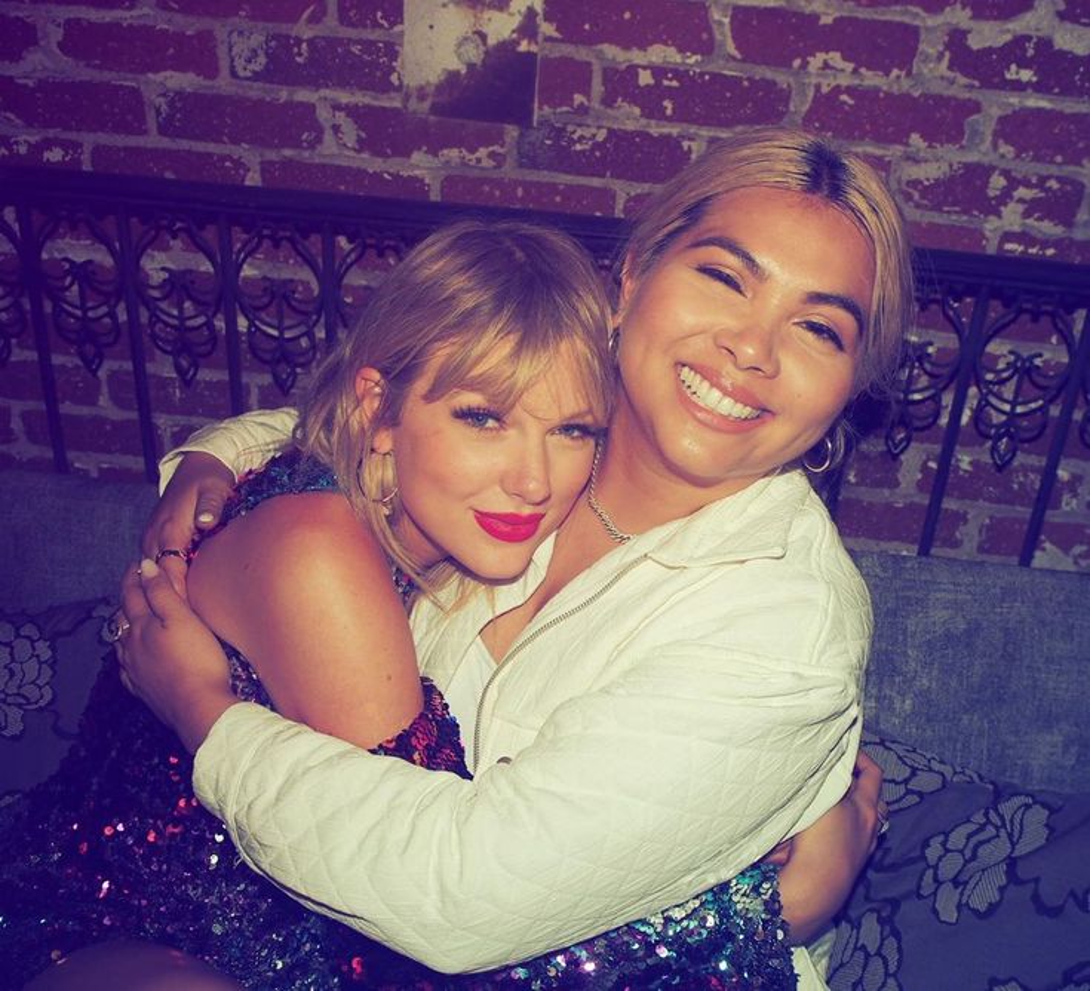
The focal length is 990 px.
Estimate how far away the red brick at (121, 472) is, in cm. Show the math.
Opposite edges: (95, 470), (154, 472)
True span ≈ 15.8 cm
Span in the image = √((154 − 95)² + (472 − 470)²) = 59 px
Depth = focal length × true span ÷ span in the image = 990 × 15.8 ÷ 59 = 265.1 cm
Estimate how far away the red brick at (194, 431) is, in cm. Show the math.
Opposite edges: (170, 440), (221, 419)
True span ≈ 14.3 cm
Span in the image = √((221 − 170)² + (440 − 419)²) = 55 px
Depth = focal length × true span ÷ span in the image = 990 × 14.3 ÷ 55 = 257.4 cm
